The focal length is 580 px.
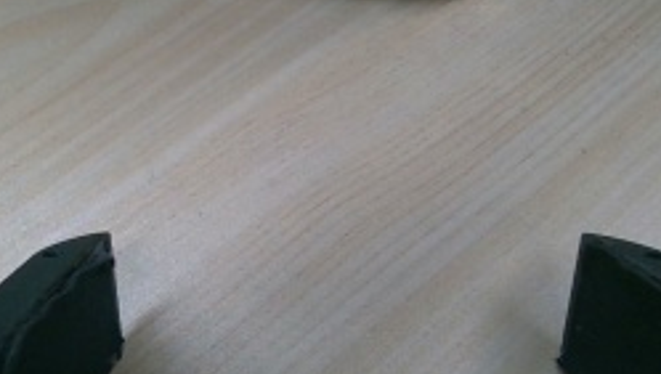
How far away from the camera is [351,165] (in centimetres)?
12.6

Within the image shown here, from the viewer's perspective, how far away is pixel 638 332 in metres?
0.079

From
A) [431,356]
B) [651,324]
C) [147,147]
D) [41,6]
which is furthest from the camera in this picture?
[41,6]

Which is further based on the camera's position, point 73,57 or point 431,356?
point 73,57

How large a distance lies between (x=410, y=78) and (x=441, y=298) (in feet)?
0.181

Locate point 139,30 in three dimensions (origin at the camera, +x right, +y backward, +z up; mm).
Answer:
(-47, -144, 39)

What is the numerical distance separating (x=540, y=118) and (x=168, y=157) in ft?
0.275

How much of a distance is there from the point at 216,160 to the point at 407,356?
5.7 cm

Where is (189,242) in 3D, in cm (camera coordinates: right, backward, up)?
(-2.8, -11.4, -1.1)

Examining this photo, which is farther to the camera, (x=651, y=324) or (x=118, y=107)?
(x=118, y=107)

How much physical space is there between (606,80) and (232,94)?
8.8 centimetres

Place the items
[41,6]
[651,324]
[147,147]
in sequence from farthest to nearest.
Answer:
1. [41,6]
2. [147,147]
3. [651,324]

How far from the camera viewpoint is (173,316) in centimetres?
10.5

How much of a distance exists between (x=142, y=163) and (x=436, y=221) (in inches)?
2.51

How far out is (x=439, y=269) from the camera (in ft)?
0.375

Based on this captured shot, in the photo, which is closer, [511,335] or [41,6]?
[511,335]

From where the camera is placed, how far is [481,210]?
0.122 m

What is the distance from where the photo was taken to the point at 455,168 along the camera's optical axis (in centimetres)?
12.7

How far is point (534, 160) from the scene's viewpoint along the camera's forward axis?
0.130 metres

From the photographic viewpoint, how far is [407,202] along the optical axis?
0.399 feet

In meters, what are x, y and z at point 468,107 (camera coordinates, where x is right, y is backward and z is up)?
(0.031, -0.136, 0.018)

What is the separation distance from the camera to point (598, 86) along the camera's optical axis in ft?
0.467

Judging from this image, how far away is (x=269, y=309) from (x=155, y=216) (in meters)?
0.031
